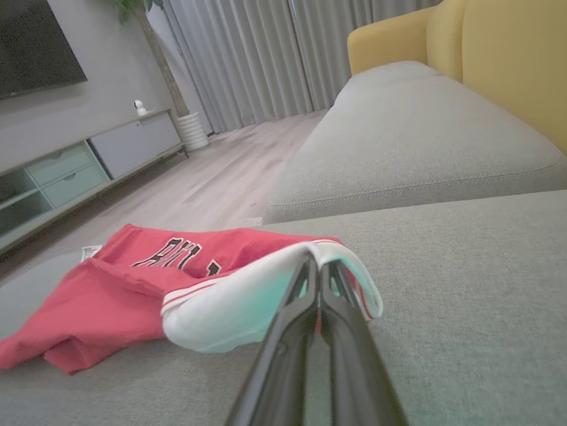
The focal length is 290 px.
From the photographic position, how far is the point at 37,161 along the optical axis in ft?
6.18

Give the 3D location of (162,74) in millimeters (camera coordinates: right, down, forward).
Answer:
(-1235, -1418, 3250)

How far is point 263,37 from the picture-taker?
336.4cm

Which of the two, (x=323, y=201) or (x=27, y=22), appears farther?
(x=27, y=22)

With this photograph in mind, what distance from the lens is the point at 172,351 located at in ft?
0.75

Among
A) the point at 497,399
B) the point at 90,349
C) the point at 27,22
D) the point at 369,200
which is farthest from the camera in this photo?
the point at 27,22

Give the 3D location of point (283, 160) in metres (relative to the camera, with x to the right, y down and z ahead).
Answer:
(0.003, -0.359, 2.068)

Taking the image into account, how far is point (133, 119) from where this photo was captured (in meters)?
2.54

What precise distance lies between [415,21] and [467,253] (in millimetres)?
2572

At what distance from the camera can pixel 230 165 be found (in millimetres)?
2366

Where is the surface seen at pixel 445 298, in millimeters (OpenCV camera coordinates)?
(115, 60, 191)

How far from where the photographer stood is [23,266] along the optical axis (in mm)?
1714

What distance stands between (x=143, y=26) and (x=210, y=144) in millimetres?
1213

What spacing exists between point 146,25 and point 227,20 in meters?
0.84

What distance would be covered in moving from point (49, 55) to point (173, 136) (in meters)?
1.00

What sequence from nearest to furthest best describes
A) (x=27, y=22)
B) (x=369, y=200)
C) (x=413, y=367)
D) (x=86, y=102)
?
(x=413, y=367) < (x=369, y=200) < (x=27, y=22) < (x=86, y=102)

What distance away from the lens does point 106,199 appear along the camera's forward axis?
2563 mm

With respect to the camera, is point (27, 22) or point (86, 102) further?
point (86, 102)

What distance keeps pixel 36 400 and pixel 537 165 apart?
0.65 metres

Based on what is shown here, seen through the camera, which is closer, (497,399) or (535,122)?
(497,399)

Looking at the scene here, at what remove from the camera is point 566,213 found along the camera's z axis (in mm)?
238

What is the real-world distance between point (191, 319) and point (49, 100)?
280.0 centimetres

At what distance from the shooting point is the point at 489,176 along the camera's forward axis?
1.379 feet
